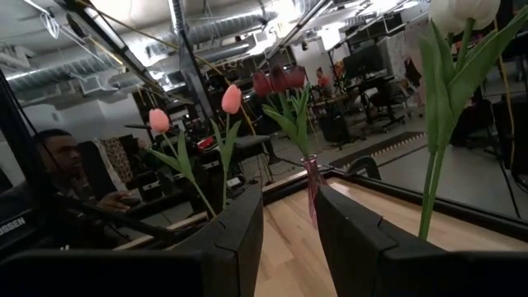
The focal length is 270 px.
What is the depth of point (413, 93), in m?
4.752
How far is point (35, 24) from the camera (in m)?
3.196
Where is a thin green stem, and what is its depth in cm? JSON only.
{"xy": [433, 153], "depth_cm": 22.9}
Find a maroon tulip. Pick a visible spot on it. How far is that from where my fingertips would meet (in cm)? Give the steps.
Where the fingertips would meet: pixel (292, 195), depth ≈ 10.9 cm
Maroon tulip: pixel (261, 81), depth ≈ 49.1 cm
Ahead = object depth - fingertip depth = 49.1 - 10.9 = 38.2 cm
Right of the fingertips ≈ -2.1 cm
Down from the fingertips ≈ -14.4 cm
Distance = √(ahead² + right² + down²) = √(38.2² + (-2.1)² + (-14.4)²) = 40.9 cm
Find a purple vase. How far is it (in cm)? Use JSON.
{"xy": [314, 173], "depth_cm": 52.8}
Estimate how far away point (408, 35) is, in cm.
471.7
